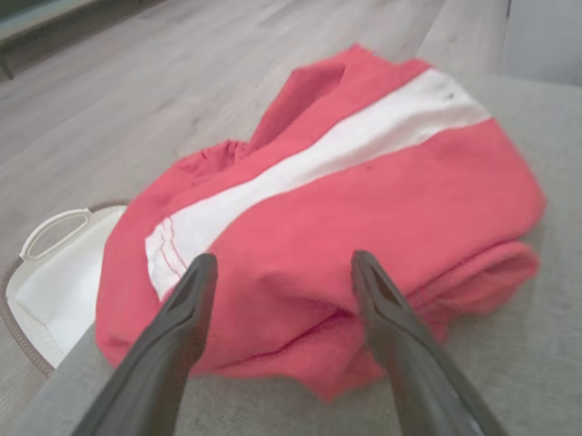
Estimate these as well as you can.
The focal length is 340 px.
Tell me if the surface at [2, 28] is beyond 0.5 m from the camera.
Yes

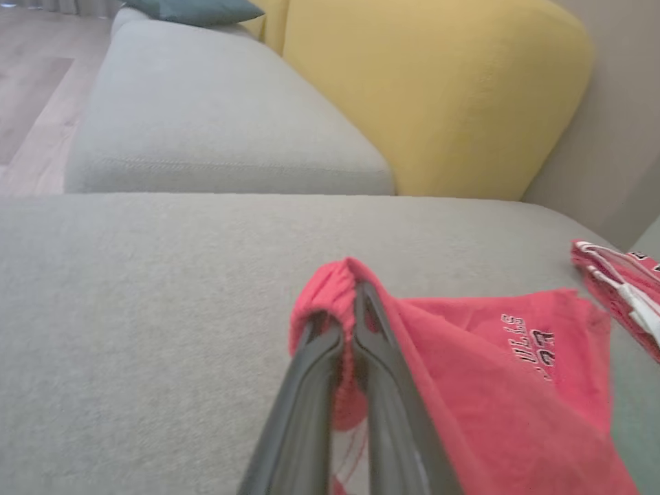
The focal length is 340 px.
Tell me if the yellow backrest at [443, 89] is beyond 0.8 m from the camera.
No

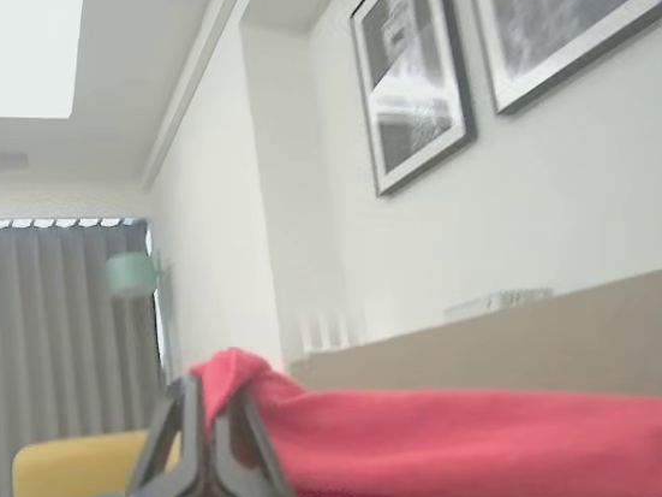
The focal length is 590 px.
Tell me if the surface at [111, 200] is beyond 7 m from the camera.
No

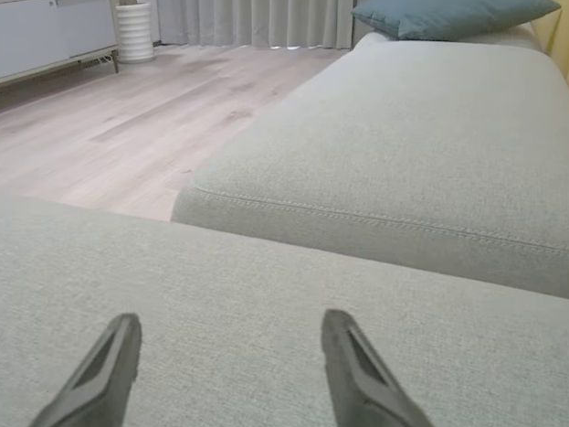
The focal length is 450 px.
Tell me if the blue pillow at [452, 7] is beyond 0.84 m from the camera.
Yes

